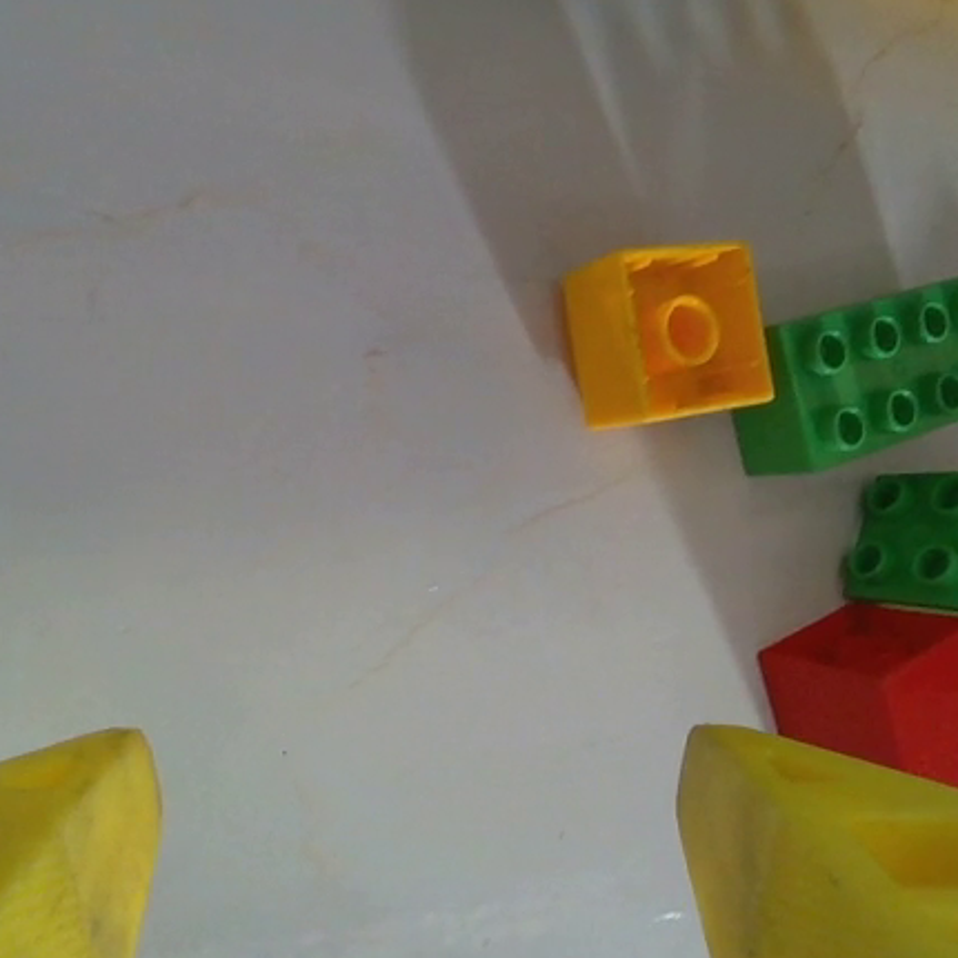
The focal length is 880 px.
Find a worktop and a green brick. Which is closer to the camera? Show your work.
Worktop: at (92, 361), depth ≈ 14.3 cm
Green brick: at (870, 372), depth ≈ 18.6 cm
Comparison: 14.3 < 18.6
Closer: worktop
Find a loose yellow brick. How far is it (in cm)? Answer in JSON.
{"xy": [665, 332], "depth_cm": 16.2}
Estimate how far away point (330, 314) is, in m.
0.16
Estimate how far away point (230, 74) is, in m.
0.15
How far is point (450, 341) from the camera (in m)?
0.17
